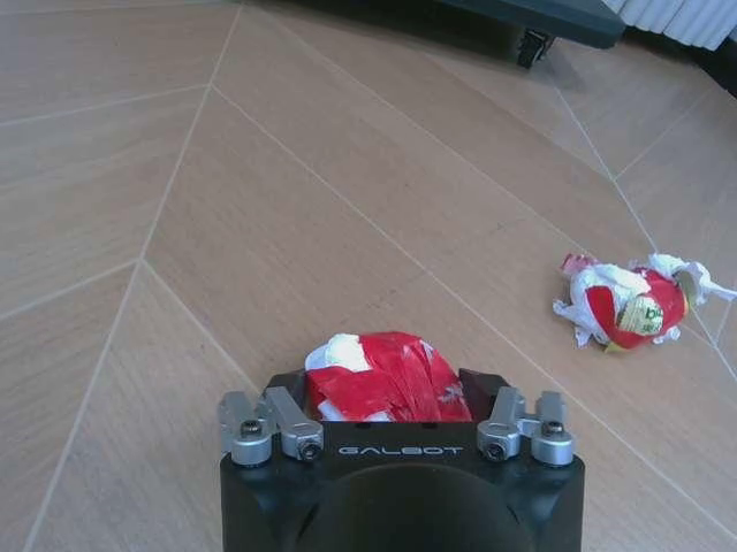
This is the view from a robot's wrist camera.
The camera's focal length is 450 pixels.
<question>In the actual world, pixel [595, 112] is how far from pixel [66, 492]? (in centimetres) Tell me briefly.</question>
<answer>The distance from pixel [595, 112] to pixel [66, 492] is 64.4 centimetres.</answer>
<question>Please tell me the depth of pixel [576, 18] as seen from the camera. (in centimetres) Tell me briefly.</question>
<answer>Relative to the camera, pixel [576, 18] sits at a depth of 51.4 centimetres.</answer>
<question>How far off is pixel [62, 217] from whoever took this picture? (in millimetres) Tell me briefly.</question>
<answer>Along the camera's viewing axis, pixel [62, 217] is 251 millimetres out.</answer>
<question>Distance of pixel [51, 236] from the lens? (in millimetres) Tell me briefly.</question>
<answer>Looking through the camera, pixel [51, 236] is about 241 millimetres away.</answer>
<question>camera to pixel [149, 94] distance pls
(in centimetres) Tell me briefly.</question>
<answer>Relative to the camera, pixel [149, 94] sits at a depth of 34.2 centimetres.</answer>
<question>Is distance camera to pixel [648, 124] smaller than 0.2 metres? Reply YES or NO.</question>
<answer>NO</answer>
